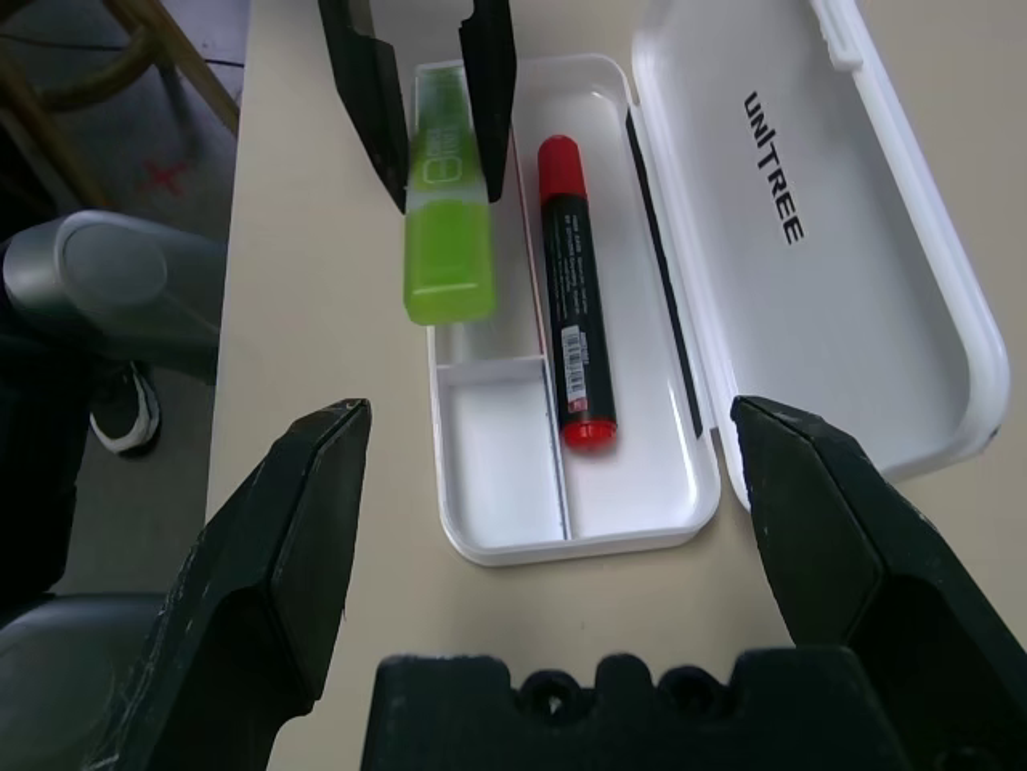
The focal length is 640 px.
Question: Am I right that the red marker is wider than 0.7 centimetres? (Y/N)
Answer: Y

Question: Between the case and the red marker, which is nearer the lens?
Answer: the case

